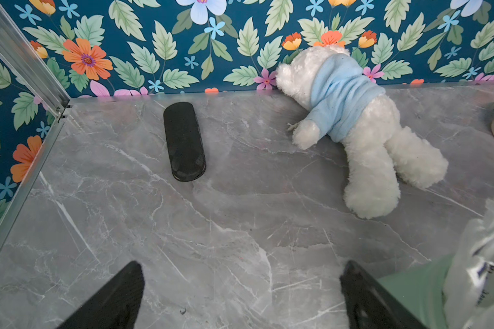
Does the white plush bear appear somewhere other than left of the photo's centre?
yes
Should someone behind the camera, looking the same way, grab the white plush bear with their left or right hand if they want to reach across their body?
left
